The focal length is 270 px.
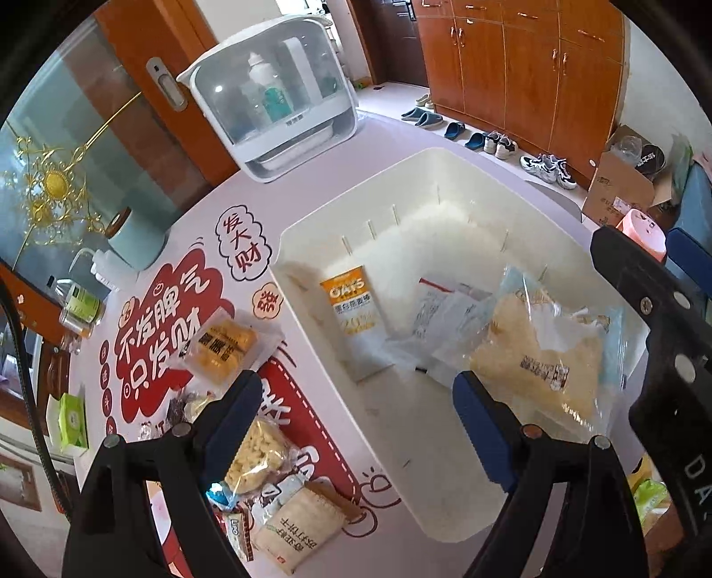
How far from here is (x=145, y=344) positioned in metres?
0.39

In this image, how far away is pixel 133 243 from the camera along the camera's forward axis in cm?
43.7

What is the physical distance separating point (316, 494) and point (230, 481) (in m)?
0.09

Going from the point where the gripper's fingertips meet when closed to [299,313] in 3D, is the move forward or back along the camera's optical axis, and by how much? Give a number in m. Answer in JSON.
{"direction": "forward", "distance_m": 0.108}

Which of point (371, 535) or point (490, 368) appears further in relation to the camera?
point (371, 535)

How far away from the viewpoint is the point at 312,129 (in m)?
0.43

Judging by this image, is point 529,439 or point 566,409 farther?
point 566,409

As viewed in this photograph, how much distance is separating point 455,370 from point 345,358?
0.11 m

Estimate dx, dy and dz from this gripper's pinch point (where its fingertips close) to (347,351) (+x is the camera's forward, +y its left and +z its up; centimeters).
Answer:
(14.4, 0.7, -1.6)

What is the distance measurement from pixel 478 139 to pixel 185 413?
77.05 inches

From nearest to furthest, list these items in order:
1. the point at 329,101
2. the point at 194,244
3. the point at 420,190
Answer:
the point at 420,190, the point at 329,101, the point at 194,244

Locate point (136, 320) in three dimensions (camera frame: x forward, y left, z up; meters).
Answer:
(0.428, 0.444, -0.040)

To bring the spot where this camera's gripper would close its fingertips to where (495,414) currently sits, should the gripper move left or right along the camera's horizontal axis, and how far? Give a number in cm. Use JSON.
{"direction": "right", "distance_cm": 4.9}

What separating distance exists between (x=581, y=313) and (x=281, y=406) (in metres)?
0.31

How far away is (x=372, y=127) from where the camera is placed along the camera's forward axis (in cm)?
49.4

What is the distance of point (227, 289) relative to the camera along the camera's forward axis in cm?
38.3

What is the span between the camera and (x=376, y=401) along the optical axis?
0.829 ft

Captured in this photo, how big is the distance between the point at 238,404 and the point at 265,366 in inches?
9.07

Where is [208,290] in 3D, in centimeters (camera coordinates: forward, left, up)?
(39.6, 23.5, 1.8)

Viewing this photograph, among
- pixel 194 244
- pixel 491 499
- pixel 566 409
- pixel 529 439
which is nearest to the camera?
pixel 529 439

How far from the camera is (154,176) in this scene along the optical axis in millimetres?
484

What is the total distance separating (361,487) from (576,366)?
0.22m

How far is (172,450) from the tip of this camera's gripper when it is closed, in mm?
90

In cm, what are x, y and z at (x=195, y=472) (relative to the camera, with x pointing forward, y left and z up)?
(5.6, 4.4, -4.8)

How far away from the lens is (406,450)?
0.739ft

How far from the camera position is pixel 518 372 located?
0.522 ft

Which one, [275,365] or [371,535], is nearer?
[371,535]
